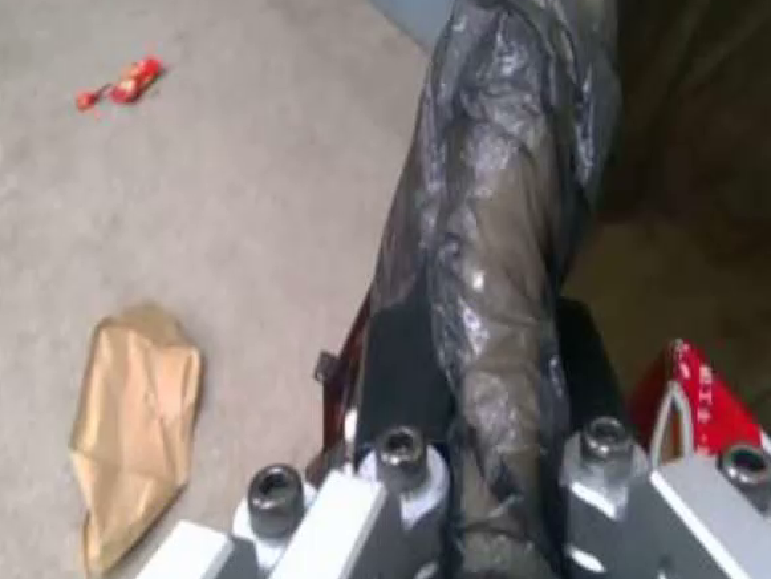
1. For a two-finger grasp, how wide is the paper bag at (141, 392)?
11.6 centimeters.
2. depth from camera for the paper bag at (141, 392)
63.3 centimeters.
